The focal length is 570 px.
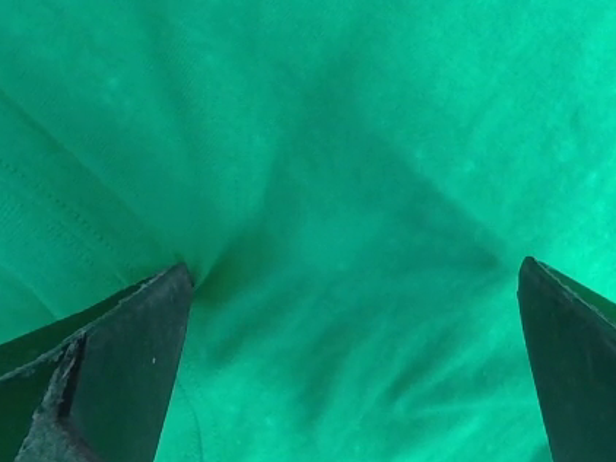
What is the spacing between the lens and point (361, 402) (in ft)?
0.572

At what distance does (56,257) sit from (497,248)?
11.5 cm

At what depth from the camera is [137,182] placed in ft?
0.468

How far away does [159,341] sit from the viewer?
130 mm

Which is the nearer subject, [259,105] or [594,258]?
[259,105]

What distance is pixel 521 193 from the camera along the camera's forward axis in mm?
146

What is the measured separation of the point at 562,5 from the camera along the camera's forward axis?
126 mm

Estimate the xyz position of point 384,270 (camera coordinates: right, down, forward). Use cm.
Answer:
(2.1, 1.1, 15.5)

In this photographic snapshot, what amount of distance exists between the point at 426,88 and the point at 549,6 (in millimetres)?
34

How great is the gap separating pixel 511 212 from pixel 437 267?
25mm

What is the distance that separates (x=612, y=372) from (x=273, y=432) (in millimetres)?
112

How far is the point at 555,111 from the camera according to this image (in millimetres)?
137

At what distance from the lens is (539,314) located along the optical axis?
0.130m

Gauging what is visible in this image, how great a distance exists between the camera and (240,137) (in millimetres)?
137

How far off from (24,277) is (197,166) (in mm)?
55

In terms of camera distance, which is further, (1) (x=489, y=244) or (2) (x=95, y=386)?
(1) (x=489, y=244)

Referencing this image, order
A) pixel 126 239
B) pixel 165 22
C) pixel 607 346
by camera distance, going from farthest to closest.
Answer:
pixel 126 239 → pixel 165 22 → pixel 607 346

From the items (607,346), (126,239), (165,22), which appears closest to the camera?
(607,346)

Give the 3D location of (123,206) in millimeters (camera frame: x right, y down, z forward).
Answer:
(-45, -6, 146)

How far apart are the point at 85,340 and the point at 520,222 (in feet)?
0.358

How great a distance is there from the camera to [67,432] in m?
0.092

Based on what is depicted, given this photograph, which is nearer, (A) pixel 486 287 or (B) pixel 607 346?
(B) pixel 607 346

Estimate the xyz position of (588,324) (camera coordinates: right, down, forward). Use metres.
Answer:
(0.051, 0.017, 0.101)
